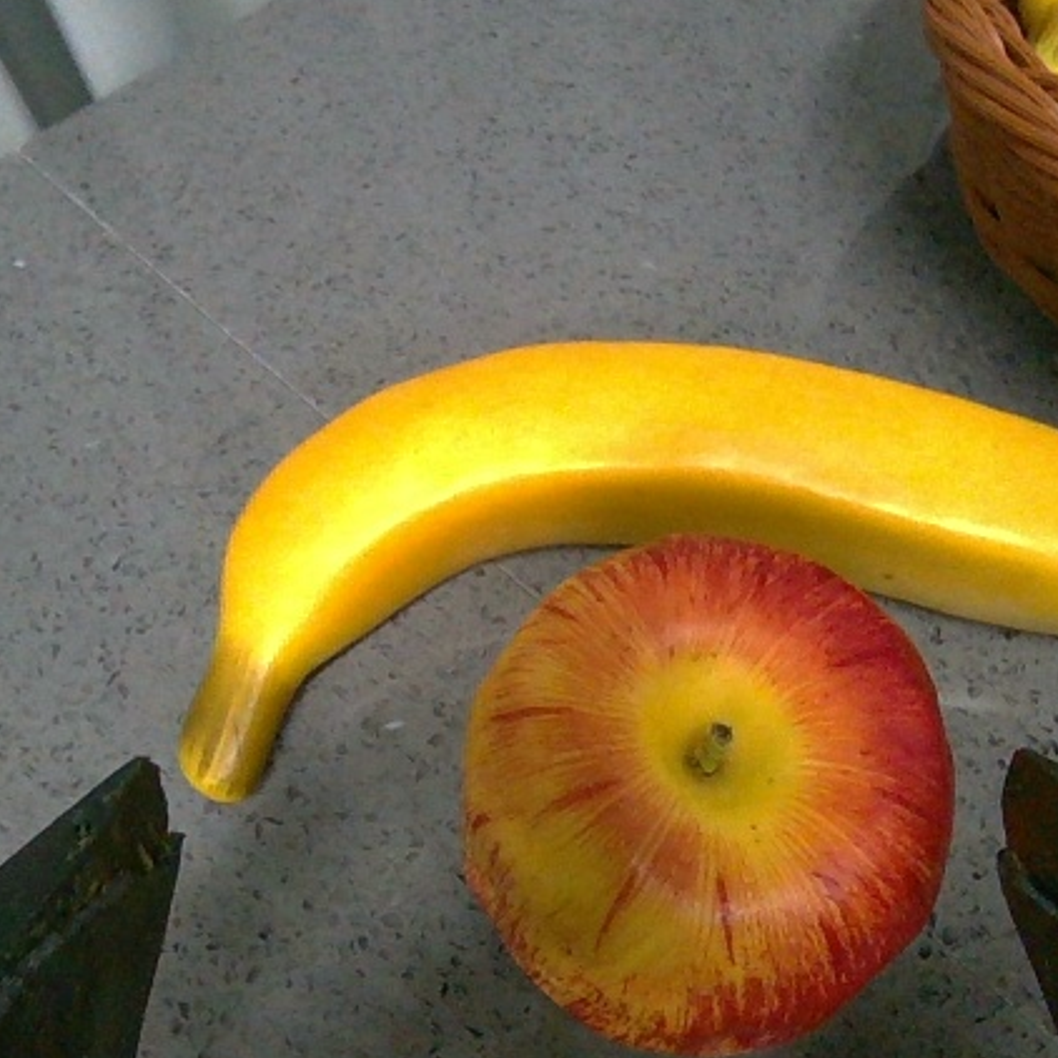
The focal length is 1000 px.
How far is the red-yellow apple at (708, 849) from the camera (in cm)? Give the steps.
Real size ~ 6.7 cm
Edge pixels: (708, 537), (708, 1054)
Size in the image = 1054 - 537 = 517 px
Distance = focal length * real size / size in the image = 1000 * 6.7 / 517 = 13.0 cm
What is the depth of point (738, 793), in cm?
12.4
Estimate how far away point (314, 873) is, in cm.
18.6
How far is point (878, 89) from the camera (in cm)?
29.1
